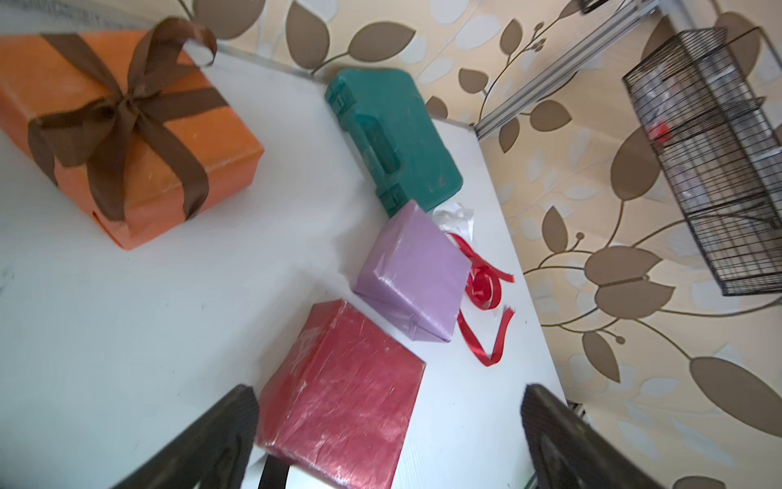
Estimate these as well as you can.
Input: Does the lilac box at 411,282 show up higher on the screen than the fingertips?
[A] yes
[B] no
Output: A
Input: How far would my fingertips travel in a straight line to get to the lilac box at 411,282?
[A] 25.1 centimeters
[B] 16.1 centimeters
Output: A
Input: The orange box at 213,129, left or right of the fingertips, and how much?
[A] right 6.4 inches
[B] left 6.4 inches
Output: B
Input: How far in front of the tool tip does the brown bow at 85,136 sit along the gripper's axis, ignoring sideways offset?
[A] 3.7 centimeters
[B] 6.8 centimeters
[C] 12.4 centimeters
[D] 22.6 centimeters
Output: C
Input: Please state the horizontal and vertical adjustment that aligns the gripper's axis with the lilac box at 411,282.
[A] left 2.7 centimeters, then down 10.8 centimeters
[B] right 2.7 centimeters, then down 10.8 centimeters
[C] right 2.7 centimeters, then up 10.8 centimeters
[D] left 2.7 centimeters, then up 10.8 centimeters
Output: B
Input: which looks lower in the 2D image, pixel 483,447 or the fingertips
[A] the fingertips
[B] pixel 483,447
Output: B
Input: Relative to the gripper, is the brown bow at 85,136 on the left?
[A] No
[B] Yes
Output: B
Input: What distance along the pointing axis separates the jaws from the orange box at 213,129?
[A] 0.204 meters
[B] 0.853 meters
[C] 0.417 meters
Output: A
